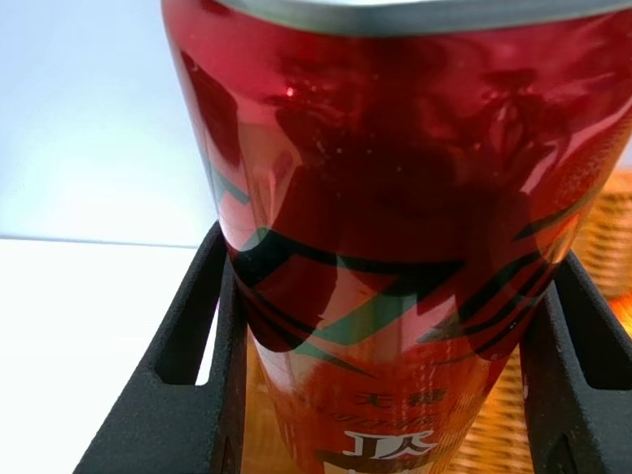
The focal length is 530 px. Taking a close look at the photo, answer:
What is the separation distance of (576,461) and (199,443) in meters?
0.057

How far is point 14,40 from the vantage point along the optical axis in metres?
0.216

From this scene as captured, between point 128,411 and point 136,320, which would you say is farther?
point 136,320

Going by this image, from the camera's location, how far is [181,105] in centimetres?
23.1

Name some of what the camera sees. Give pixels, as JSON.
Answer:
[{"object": "can", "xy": [405, 217]}]

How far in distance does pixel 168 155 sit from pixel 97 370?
136mm

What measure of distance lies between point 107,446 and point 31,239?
33.2 cm

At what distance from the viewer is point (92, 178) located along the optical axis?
0.289 metres

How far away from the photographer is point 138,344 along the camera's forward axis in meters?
0.313

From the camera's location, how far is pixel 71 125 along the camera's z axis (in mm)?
255

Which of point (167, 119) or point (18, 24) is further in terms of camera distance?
point (167, 119)

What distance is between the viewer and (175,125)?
0.243m

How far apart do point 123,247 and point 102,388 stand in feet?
0.311

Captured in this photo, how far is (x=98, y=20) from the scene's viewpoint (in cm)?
20.1

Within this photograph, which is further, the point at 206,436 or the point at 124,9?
the point at 124,9

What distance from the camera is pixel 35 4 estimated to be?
199 millimetres

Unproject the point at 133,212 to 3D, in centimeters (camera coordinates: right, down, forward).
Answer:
(-10.7, -1.4, 31.2)

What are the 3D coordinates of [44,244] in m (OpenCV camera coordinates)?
(-0.186, 0.005, 0.365)
